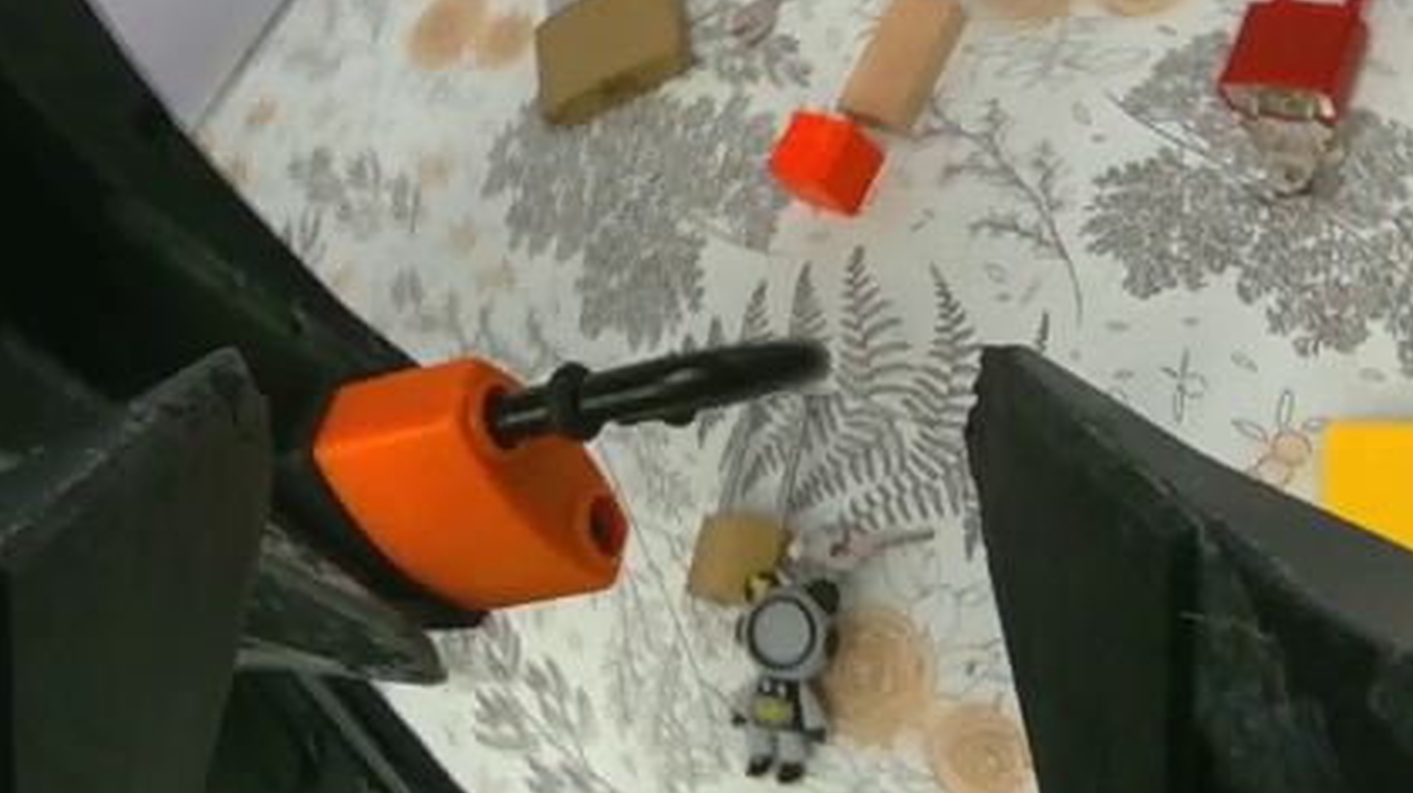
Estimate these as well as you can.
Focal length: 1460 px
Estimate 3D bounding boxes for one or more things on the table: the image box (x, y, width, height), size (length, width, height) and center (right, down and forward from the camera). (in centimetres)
small toy figure: [732, 570, 111, 213], [5.7, 2.6, 2.0], [2.4, 8.1, 44.4] cm
orange cube: [769, 111, 115, 105], [2.9, 2.5, 2.7], [4.2, -7.7, 49.5] cm

